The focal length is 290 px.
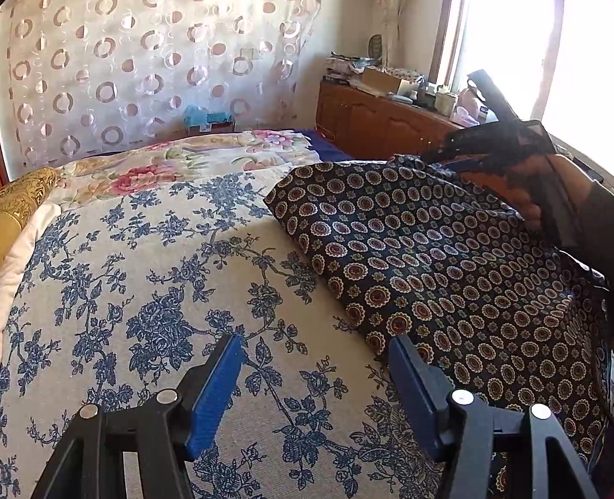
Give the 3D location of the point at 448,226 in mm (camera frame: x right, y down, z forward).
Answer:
(144, -25, 270)

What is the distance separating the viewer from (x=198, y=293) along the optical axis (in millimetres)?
196

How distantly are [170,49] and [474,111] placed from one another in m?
1.825

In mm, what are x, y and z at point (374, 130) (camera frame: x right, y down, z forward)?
(403, -730, 1613)

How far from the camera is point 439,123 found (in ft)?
4.002

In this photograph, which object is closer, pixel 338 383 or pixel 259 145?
pixel 338 383

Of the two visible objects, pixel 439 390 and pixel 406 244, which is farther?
pixel 406 244

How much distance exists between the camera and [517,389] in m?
0.135

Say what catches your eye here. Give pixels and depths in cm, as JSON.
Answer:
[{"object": "blue-floral bedspread", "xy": [144, 292], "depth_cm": 18.8}, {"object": "dark navy medallion-print garment", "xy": [437, 255], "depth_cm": 23.7}]

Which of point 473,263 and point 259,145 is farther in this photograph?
point 259,145

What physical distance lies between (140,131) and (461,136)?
6.261ft

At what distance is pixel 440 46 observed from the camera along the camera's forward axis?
54.27 inches

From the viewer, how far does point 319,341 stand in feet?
0.580

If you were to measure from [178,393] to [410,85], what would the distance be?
6.122ft

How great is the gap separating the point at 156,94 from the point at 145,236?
178.7 centimetres

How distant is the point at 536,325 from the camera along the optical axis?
16.4 centimetres

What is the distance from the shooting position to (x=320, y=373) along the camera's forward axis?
159mm

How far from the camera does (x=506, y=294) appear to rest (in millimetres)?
201
